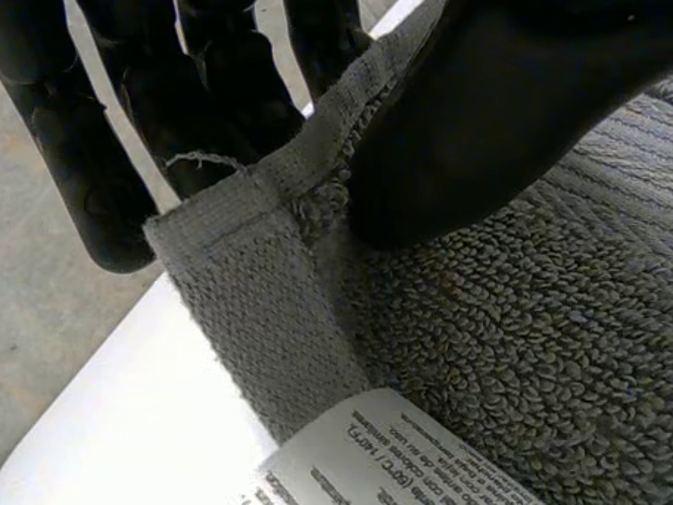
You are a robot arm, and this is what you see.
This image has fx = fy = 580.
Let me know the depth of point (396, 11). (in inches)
Point (396, 11) sits about 21.7 inches away.
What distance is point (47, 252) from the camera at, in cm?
I'd say 47.1 centimeters.
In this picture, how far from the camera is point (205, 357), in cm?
It's about 34.1 centimeters away.
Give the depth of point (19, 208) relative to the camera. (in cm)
45.7 centimeters, roughly.
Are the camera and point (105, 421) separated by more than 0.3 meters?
yes
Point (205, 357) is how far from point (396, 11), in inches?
Around 15.1 inches.
